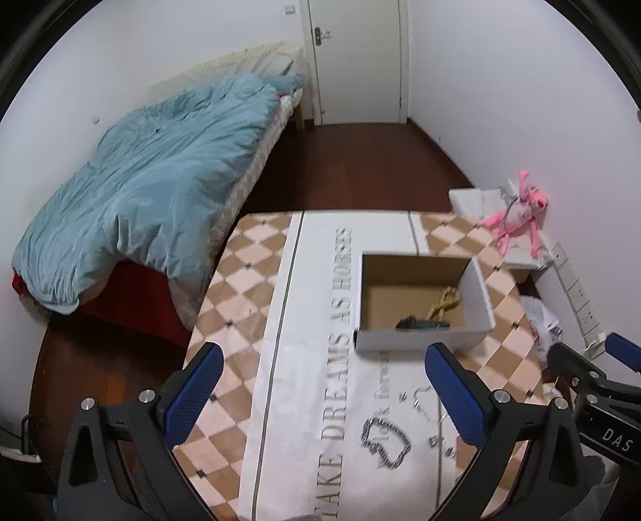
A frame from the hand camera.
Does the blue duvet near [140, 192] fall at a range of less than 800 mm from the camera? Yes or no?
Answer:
Yes
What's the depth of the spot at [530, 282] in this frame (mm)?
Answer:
Roughly 764 mm
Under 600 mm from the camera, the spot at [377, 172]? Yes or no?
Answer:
No
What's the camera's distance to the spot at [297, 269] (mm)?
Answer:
Roughly 429 mm
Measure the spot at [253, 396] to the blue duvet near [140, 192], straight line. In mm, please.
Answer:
Roughly 439 mm
